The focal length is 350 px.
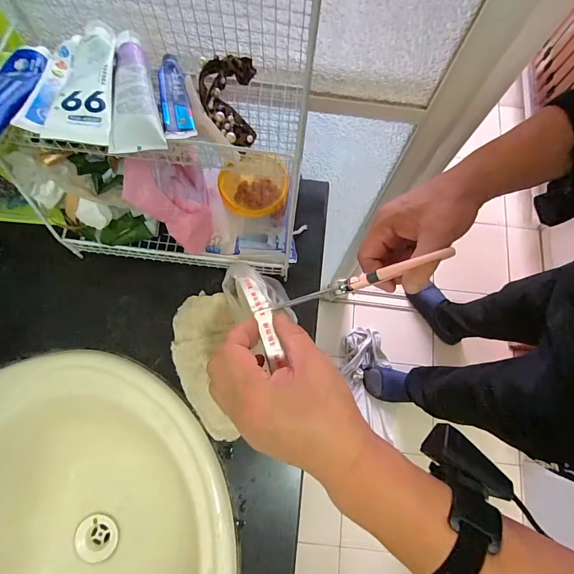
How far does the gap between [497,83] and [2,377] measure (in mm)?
689

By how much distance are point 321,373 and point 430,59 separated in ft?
1.118

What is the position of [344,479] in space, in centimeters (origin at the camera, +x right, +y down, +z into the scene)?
(4.2, 14.3, 25.8)

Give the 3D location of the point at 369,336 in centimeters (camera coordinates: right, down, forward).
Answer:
(29.7, 17.9, 126.8)

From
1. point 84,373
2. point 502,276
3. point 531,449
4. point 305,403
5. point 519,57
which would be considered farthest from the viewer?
point 502,276

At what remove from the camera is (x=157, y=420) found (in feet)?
1.475

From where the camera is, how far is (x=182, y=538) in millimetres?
552

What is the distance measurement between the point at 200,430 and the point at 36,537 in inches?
12.62

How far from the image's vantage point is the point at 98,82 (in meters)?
0.316

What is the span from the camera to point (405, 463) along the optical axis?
0.265 m

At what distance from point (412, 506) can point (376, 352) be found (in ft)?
3.357

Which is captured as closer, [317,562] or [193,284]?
[193,284]

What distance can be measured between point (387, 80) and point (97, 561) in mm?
769

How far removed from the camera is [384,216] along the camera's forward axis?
0.364 metres

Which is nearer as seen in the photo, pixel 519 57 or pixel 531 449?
pixel 519 57

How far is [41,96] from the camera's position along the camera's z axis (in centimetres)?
31.4

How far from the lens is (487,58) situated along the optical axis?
0.358 m

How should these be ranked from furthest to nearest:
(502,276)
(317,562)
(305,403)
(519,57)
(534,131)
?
(502,276) → (317,562) → (519,57) → (534,131) → (305,403)

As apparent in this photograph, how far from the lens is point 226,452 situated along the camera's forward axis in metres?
0.453

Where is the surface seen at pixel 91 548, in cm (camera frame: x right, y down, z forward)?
(-30.1, 40.2, 53.5)

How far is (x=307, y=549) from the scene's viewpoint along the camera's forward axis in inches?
41.41

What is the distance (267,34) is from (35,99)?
0.733ft

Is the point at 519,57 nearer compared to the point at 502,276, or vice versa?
the point at 519,57
